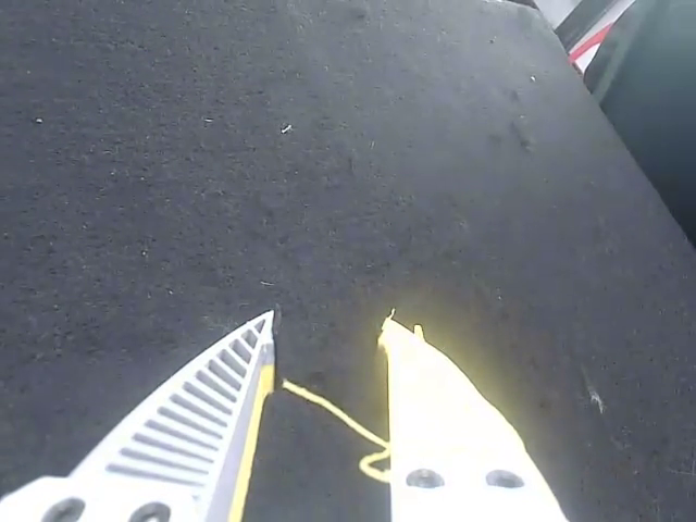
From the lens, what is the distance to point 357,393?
20.6 centimetres

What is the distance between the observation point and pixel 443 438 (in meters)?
0.087

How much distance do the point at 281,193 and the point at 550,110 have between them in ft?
0.875

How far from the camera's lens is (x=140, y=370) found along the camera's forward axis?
0.177 meters

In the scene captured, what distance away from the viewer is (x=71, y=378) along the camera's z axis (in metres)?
0.167

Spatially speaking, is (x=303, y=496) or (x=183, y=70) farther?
(x=183, y=70)

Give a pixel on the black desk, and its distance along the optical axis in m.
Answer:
(326, 131), 0.278 m

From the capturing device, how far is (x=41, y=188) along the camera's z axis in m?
0.195

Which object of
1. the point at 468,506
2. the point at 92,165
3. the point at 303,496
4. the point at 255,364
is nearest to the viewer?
the point at 468,506

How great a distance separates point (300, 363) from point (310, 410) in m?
0.019

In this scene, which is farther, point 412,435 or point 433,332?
point 433,332

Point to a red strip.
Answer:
(593, 41)

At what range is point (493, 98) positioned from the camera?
37.0 centimetres

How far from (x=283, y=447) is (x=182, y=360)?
0.049 meters

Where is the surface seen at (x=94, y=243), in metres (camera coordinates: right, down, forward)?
(-0.094, -0.004, 0.193)

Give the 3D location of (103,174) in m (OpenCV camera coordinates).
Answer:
(-0.097, -0.033, 0.209)

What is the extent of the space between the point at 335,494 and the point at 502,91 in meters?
0.318

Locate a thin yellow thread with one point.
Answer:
(326,408)

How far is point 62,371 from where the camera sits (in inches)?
6.57

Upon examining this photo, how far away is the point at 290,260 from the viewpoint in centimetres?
22.5
